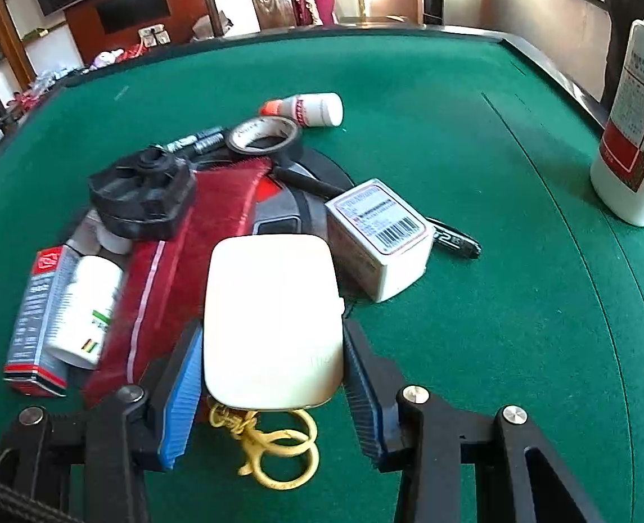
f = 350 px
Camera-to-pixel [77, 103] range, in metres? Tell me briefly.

About 0.40 m.

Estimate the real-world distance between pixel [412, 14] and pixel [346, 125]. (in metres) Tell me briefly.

Roughly 1.78 m.

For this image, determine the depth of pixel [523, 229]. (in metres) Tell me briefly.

Approximately 0.20 m.

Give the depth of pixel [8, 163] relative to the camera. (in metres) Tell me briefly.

Estimated at 0.32 m.

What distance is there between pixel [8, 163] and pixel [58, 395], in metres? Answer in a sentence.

That's roughly 0.40 m.

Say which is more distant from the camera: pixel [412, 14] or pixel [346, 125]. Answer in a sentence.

I'd go with pixel [412, 14].

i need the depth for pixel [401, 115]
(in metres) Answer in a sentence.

Pixel [401, 115] sits about 0.28 m away.

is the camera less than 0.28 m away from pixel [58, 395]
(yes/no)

Yes

